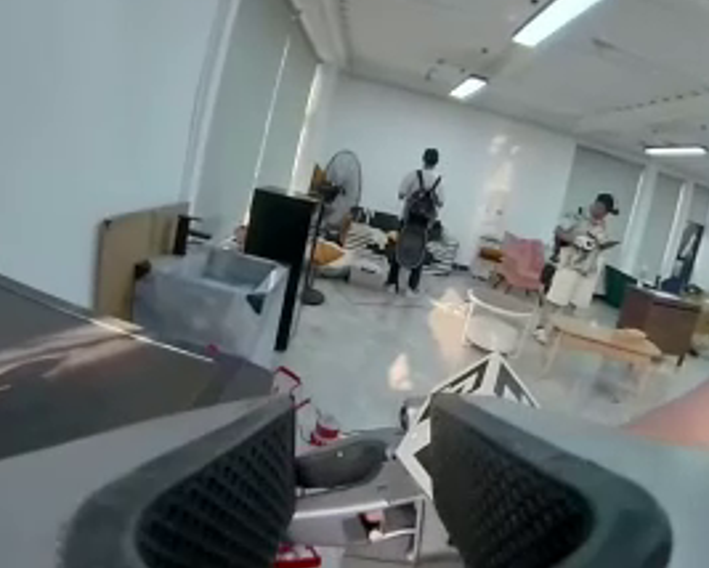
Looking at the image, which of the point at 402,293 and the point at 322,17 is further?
the point at 402,293

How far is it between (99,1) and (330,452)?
3.903ft

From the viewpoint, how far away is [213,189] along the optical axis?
2608 millimetres

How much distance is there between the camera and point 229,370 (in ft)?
1.193

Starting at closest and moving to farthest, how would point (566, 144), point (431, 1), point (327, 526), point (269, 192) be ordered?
point (327, 526) → point (269, 192) → point (431, 1) → point (566, 144)

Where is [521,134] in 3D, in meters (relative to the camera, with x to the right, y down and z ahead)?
(2.036, -1.765, 4.360)

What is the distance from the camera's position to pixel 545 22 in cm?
208.8

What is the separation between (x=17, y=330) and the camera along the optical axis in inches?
12.25

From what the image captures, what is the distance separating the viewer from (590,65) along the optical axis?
327.2cm

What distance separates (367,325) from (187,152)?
91.15 inches

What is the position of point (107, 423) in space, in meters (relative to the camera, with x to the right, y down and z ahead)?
(-0.172, 0.103, 0.259)

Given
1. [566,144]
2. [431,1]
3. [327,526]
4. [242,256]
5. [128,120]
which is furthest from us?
[566,144]

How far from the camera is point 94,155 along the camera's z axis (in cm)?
104.7

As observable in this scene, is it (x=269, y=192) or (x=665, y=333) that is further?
(x=665, y=333)

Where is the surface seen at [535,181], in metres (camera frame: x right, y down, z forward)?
(2.199, -1.190, 4.470)

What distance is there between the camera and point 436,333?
373.3cm

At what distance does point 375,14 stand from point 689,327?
494.3 cm

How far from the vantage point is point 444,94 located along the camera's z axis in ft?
14.231

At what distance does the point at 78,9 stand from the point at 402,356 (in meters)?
2.902

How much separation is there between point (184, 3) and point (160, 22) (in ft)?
0.592

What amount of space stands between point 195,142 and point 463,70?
3566 mm

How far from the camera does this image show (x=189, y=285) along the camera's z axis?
1466 millimetres

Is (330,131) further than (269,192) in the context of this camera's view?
Yes
